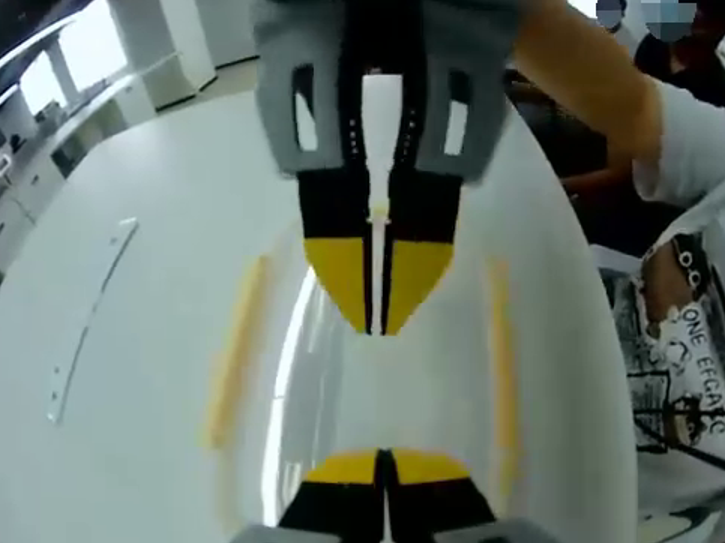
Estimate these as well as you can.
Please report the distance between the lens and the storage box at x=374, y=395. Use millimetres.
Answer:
202mm
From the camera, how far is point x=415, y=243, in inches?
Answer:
3.8in
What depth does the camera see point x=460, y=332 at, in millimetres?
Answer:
222mm
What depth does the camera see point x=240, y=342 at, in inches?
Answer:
9.3in
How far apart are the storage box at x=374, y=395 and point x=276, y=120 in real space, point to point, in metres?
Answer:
0.177m
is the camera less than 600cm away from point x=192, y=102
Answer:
Yes
